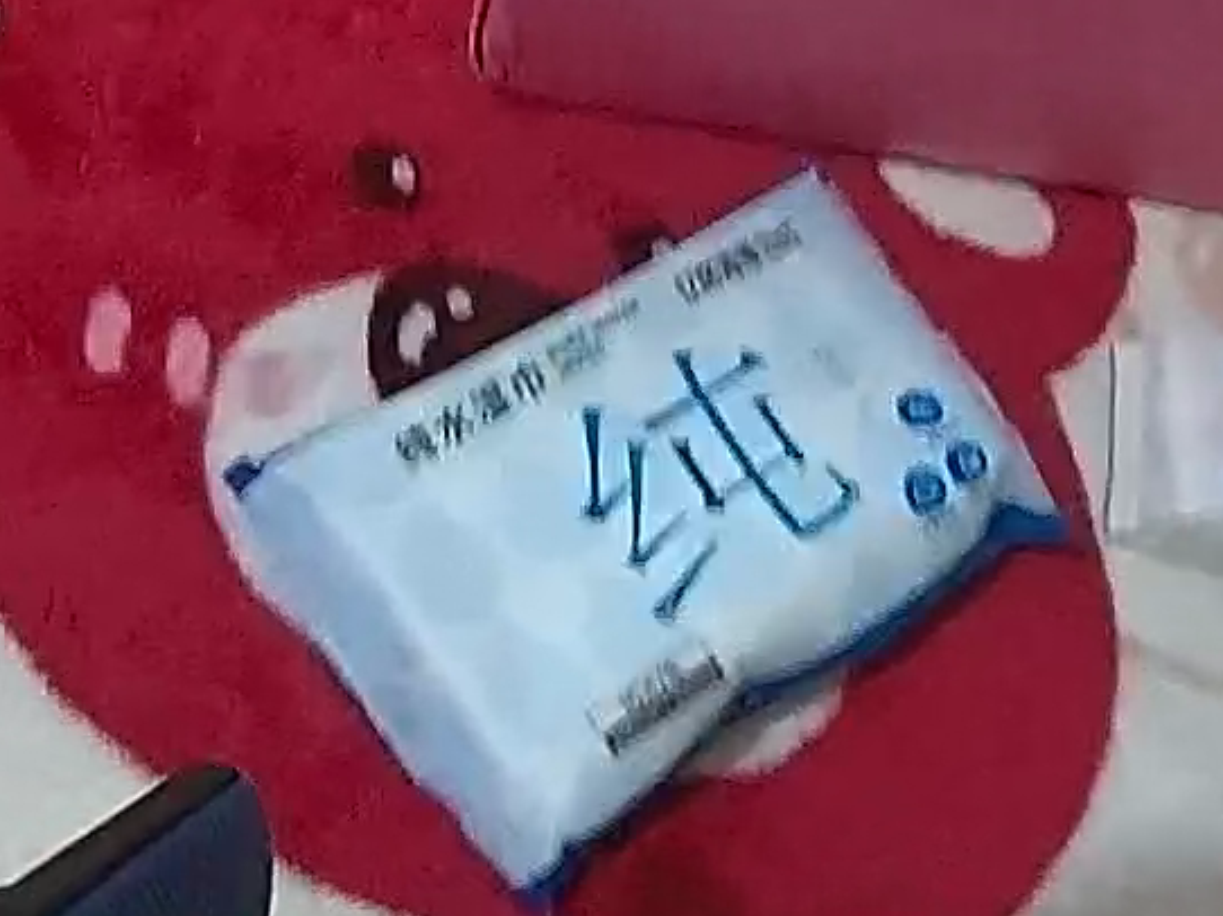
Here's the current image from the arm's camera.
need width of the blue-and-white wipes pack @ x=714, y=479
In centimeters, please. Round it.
7 centimeters
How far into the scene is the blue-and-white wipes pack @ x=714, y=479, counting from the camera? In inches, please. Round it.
11 inches
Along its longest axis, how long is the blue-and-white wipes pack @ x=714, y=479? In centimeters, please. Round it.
12 centimeters
